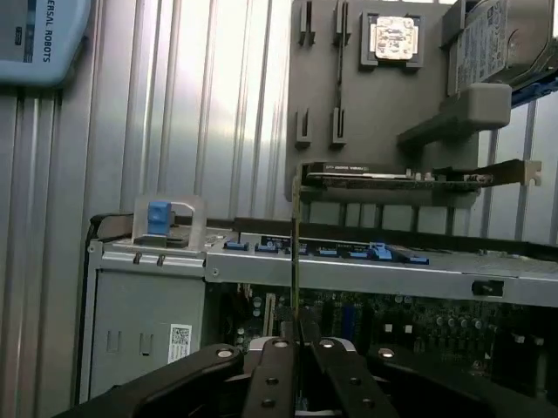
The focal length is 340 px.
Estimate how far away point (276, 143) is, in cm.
36.8
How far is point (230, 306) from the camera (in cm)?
30.9
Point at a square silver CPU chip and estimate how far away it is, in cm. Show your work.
Position in the image: (394, 35)
Opposite edges: (371, 37), (417, 39)
Size in pixels = √((417 - 371)² + (39 - 37)²) = 46 px
Real size ≈ 4.8 cm
Distance = focal length × real size / size in pixels = 340 × 4.8 / 46 = 35.5 cm
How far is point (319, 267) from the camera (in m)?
0.205
